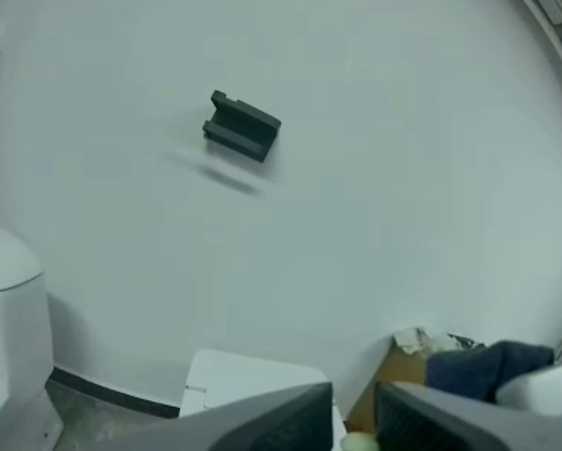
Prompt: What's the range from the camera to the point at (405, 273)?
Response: 0.720 m.

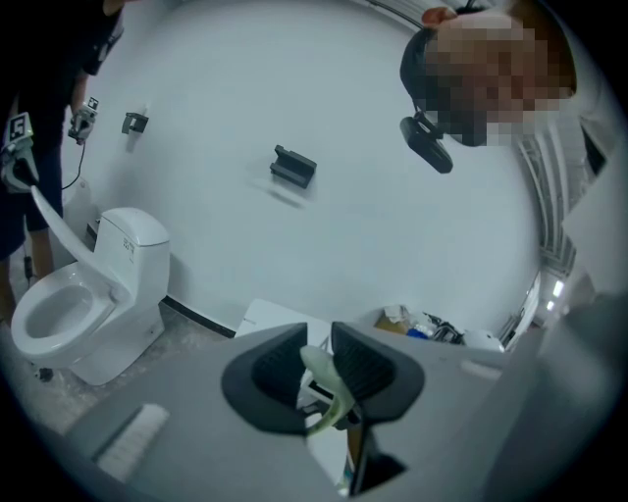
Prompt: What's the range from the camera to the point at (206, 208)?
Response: 0.618 m.

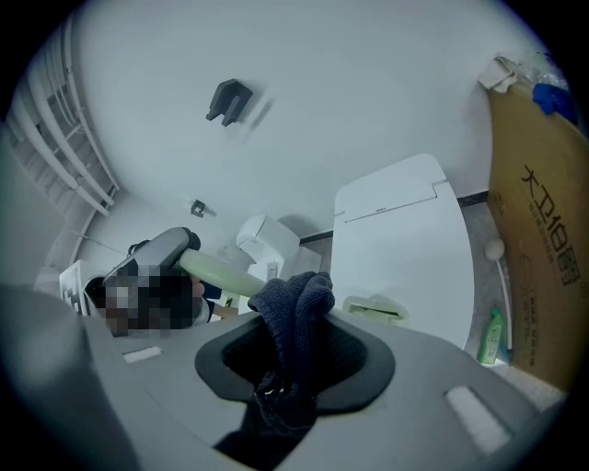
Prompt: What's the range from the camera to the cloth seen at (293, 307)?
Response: 0.086 m.

